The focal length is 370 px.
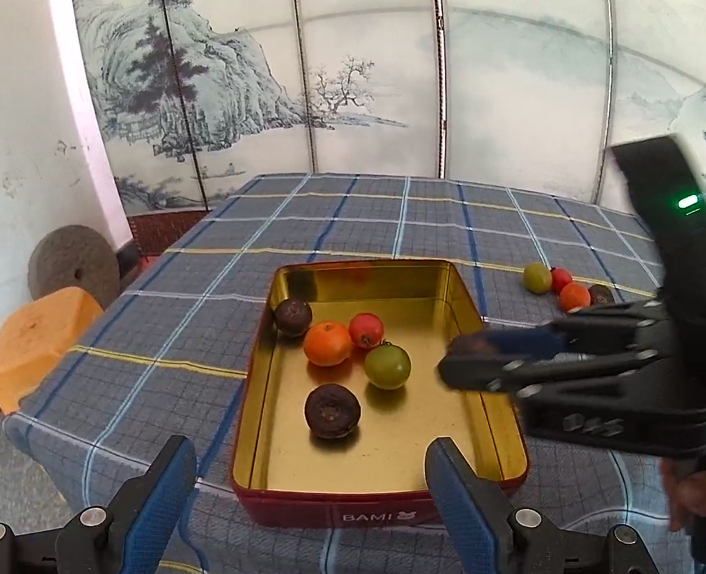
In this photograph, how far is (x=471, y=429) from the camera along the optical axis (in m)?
0.259

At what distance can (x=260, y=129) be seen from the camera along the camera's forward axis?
127.2 centimetres

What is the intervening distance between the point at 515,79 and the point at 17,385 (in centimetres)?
144.6

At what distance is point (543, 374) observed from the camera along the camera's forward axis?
0.458 ft

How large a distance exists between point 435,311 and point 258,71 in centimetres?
117.4

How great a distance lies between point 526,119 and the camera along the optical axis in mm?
902

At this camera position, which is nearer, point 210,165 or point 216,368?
point 216,368

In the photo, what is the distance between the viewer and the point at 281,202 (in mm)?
652

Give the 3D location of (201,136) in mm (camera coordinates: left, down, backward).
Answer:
(572, -616, -1311)

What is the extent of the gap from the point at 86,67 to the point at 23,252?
865mm

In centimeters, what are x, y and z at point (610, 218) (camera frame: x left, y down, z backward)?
(-53.5, -16.1, -63.1)

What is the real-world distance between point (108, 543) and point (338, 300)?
34.1 centimetres

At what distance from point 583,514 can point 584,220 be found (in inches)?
22.66

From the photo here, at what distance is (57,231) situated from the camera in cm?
120.1

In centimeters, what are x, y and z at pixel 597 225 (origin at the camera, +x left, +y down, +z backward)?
(-46.3, -13.2, -59.1)

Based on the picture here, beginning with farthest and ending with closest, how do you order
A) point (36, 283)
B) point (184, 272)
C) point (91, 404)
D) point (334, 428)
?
point (36, 283) → point (184, 272) → point (91, 404) → point (334, 428)

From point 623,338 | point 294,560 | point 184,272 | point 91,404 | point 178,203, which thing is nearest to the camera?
point 623,338

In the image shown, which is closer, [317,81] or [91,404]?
[91,404]

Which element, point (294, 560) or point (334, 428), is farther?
point (334, 428)

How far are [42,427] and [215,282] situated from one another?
0.267m

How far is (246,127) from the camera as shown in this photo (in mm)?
1275

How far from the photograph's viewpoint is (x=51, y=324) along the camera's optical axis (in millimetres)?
649

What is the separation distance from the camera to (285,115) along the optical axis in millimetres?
1226
